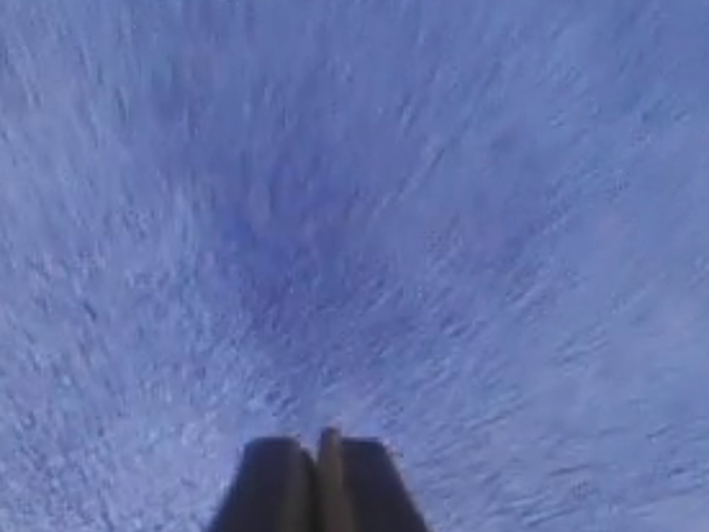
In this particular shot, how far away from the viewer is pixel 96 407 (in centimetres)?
14.4

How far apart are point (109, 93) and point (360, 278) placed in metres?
0.035

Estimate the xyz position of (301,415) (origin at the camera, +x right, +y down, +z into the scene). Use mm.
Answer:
(-6, 17, 147)

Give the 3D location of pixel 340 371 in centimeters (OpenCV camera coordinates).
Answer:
(-0.2, 1.2, 14.6)

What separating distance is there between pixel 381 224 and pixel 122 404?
0.118ft

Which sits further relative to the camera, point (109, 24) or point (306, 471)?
point (109, 24)

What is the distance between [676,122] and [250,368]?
0.180 ft

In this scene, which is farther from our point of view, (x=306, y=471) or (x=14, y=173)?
(x=14, y=173)

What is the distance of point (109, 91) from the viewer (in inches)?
5.20

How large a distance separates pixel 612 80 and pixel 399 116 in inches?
0.92

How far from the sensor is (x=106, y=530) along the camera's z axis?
0.149 meters

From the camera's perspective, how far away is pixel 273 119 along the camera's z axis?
5.31 inches

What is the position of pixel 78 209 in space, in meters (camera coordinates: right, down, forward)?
(-0.030, -0.006, 0.136)

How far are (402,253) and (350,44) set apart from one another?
0.079 ft

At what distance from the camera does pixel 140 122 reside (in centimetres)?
13.4

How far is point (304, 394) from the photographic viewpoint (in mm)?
146

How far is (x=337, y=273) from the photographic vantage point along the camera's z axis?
141mm

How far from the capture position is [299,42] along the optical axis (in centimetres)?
13.3

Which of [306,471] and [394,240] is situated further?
[394,240]

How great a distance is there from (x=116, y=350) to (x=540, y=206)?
0.165 ft

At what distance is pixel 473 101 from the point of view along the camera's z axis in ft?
0.449
